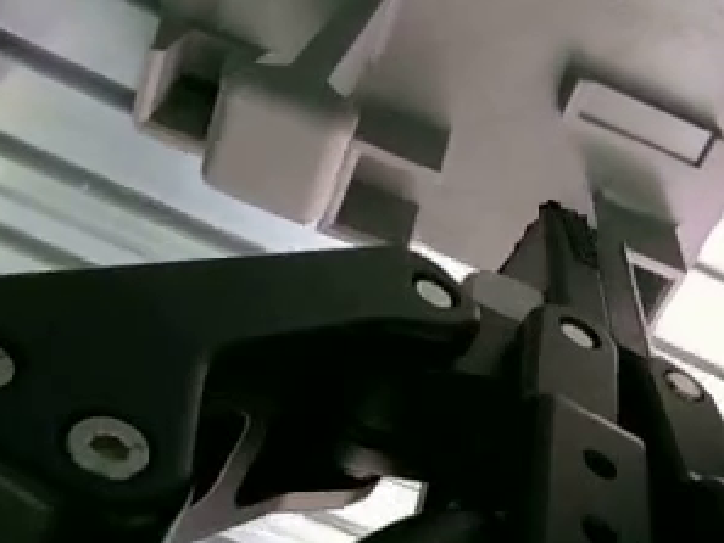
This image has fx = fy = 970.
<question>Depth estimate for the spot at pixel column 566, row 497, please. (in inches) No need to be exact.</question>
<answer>3 inches</answer>
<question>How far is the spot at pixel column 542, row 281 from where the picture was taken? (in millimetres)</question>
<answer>146 millimetres</answer>
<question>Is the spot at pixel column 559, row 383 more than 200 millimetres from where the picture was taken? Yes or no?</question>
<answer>no</answer>
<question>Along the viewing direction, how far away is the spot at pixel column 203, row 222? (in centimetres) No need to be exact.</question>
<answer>40 centimetres</answer>
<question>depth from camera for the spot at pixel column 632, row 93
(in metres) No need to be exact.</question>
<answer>0.34 metres</answer>
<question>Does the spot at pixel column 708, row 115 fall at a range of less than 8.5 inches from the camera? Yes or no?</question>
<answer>no</answer>
